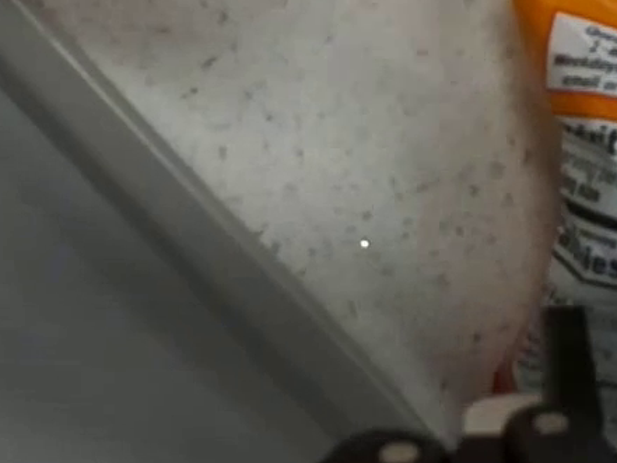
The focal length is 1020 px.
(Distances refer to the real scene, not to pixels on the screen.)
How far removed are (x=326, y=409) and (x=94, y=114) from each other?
0.075m

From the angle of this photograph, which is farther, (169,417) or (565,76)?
(169,417)

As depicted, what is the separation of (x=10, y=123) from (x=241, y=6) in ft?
0.169

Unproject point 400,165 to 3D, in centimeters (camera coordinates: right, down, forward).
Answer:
(1.9, -1.4, 21.3)

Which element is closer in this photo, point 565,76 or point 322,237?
point 565,76

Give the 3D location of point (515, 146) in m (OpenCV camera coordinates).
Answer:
(0.043, -0.018, 0.208)

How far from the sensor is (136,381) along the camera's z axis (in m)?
0.226

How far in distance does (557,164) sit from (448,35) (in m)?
0.035

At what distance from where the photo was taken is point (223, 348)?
22.2 cm

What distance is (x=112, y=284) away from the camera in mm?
223

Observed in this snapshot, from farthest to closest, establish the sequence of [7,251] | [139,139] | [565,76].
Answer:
1. [7,251]
2. [139,139]
3. [565,76]

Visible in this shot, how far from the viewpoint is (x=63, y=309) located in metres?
0.226

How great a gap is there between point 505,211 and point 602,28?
0.183ft

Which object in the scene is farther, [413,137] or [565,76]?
[413,137]

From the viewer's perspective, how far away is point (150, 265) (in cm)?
22.1

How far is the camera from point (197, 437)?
0.226 metres

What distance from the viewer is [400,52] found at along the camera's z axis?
209 mm

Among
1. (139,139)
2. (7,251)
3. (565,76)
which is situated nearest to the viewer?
(565,76)

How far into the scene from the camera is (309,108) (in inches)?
8.42

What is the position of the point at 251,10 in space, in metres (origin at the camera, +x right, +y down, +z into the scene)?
(-0.011, -0.044, 0.212)

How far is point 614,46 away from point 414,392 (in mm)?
91

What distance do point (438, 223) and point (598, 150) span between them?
5.7 cm

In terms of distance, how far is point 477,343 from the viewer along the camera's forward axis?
0.708 ft
